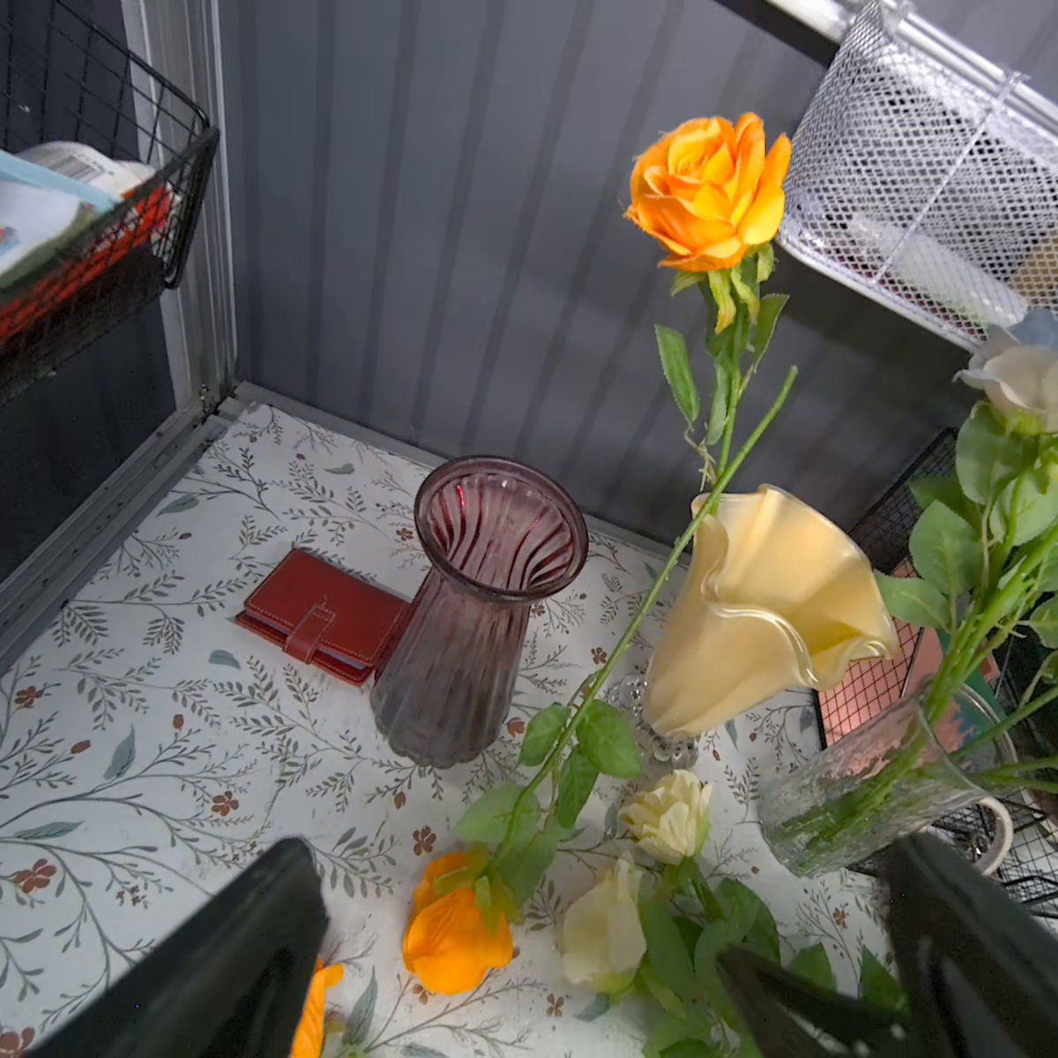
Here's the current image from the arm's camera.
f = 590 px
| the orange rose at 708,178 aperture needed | 6.2 cm |
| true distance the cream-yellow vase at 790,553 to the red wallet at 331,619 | 34.9 cm |
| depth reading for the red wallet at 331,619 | 45.6 cm |
